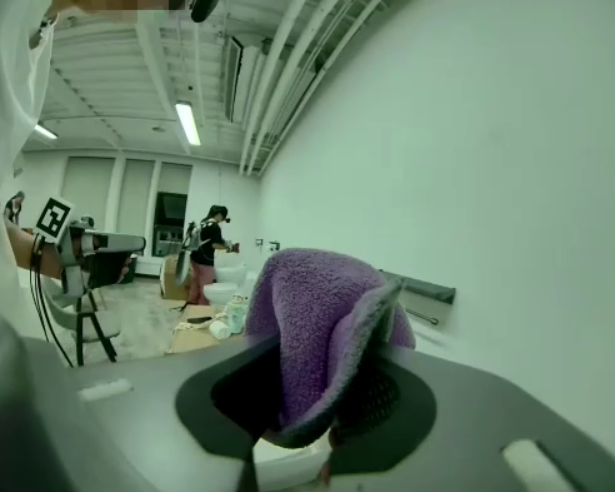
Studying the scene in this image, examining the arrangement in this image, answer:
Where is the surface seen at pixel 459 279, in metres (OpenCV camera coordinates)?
(0.427, 0.097, 0.444)

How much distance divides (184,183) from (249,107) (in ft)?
9.184

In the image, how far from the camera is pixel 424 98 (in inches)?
20.96

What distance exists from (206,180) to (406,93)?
14.059 ft

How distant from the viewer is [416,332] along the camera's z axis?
1.809 feet

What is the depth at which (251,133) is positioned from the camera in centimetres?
238.4

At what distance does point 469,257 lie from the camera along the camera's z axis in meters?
0.421

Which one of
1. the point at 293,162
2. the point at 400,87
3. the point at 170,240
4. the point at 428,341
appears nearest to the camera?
the point at 428,341

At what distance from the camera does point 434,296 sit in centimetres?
44.0

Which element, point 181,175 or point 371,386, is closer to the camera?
point 371,386

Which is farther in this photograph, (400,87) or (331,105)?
(331,105)

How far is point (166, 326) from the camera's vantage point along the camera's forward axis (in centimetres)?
187.1

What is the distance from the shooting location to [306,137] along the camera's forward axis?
1.642 meters

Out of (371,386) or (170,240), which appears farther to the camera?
(170,240)

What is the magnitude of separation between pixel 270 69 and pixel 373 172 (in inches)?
54.13

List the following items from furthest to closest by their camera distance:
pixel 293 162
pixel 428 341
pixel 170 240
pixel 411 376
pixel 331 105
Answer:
1. pixel 170 240
2. pixel 293 162
3. pixel 331 105
4. pixel 428 341
5. pixel 411 376

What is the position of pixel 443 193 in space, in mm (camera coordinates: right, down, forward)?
(422, -162, 501)

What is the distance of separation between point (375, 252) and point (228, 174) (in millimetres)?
4227

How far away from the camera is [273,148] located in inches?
109.28

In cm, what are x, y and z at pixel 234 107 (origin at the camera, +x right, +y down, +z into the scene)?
(-92.1, -172.9, 195.7)

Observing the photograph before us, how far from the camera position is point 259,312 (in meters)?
0.106

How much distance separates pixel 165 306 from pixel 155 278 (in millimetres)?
1594

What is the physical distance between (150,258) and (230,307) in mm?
3797
